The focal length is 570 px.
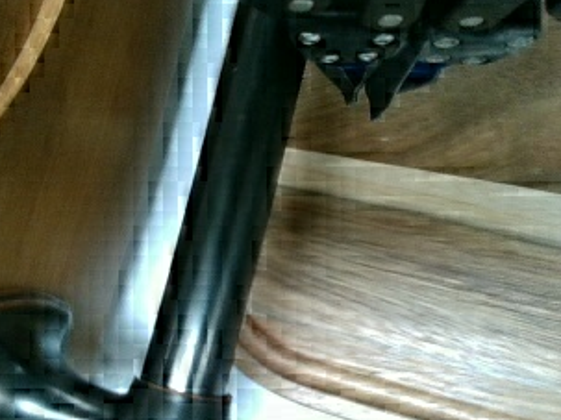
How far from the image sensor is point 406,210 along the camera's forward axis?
0.658ft

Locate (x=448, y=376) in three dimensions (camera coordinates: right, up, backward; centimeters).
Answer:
(5.4, -5.4, -18.9)

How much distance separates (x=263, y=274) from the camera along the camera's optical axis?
204 millimetres

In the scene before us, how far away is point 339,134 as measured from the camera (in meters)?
0.21

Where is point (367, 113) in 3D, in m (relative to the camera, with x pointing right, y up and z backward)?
(0.031, 0.035, -0.209)

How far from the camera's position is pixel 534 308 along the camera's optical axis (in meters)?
0.19

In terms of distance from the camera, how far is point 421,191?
20.1 cm

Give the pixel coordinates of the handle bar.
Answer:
(223, 237)

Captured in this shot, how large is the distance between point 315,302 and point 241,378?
37mm

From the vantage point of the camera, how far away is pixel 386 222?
0.659ft

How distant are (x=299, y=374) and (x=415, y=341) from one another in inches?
1.60

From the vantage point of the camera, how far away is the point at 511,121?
20.1 cm

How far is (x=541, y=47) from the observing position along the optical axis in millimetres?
205

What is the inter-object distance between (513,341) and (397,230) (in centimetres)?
5.1
